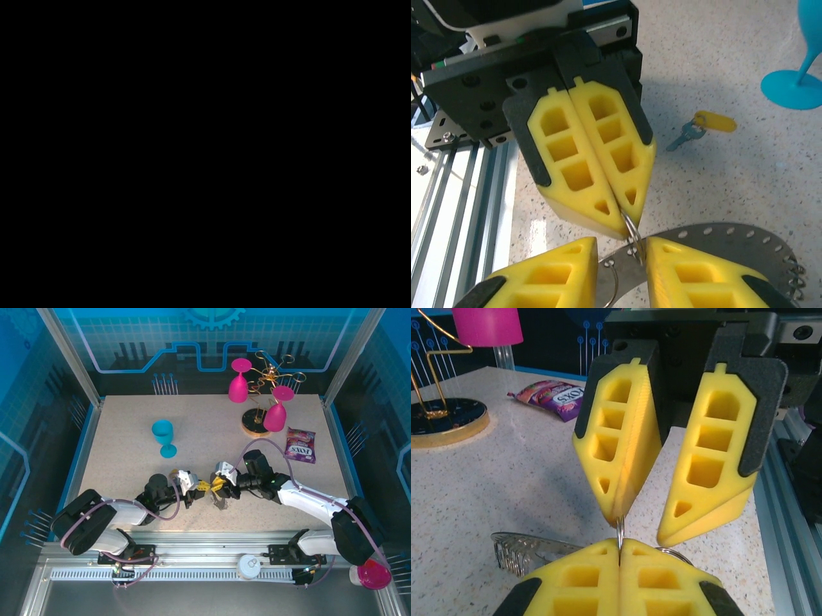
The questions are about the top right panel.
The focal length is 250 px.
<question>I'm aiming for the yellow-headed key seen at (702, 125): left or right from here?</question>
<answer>Looks like right.</answer>
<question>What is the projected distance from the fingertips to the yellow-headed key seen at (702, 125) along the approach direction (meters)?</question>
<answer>Approx. 0.214 meters.</answer>
